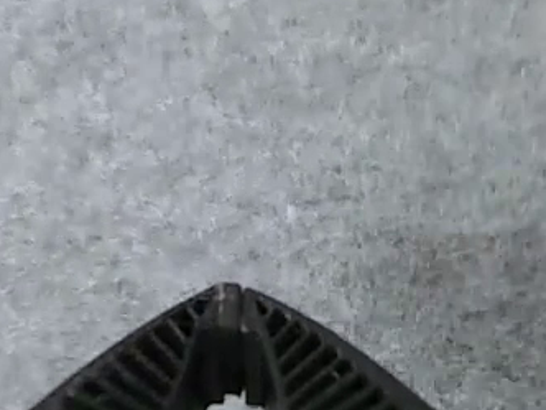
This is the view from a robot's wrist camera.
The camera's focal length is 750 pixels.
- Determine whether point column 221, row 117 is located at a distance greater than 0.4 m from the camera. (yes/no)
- No.
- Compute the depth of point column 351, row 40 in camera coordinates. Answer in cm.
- I'd estimate 19.2 cm.
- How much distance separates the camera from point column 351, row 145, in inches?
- It's about 7.2 in away.
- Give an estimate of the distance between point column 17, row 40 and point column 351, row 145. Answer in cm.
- About 10.4 cm.
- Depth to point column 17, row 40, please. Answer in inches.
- Roughly 8.4 in from the viewpoint.
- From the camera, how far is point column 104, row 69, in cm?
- It's roughly 20.6 cm from the lens.
